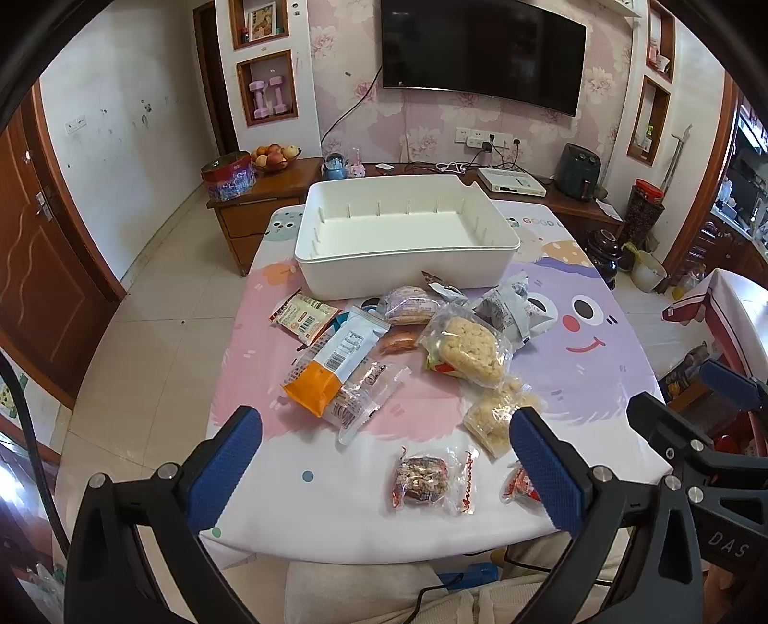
### Tell me how long the purple bun pack is, end to end. In inches, please. Reply in plain English.
The estimate for the length of the purple bun pack is 3.2 inches.

### Out of the white bin and the table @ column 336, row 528, which one is the farther away? Reply in plain English.
Comparing how far the white bin and the table are from the camera, the farther is the white bin.

### In this picture, how far from the camera is the flat beige packet (inches)? Reply in plain English.
From where the picture was taken, the flat beige packet is about 15.5 inches away.

### I want to know how far the purple bun pack is from the camera. In inches, please. Reply in plain English.
The purple bun pack has a depth from the camera of 14.1 inches.

